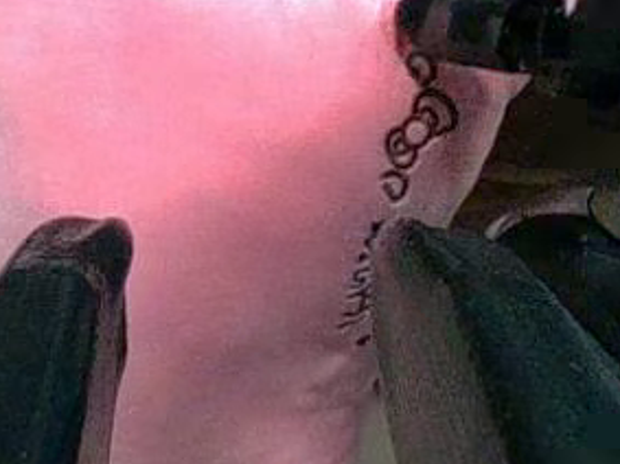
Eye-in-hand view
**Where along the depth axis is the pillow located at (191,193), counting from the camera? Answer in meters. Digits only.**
0.371

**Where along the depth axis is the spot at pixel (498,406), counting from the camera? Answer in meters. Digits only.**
0.071

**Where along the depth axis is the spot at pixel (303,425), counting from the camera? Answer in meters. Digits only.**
0.441

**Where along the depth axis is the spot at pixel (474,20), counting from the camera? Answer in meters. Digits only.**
0.328

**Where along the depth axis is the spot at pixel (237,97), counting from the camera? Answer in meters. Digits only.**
0.363

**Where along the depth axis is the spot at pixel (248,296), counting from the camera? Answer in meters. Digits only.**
0.390

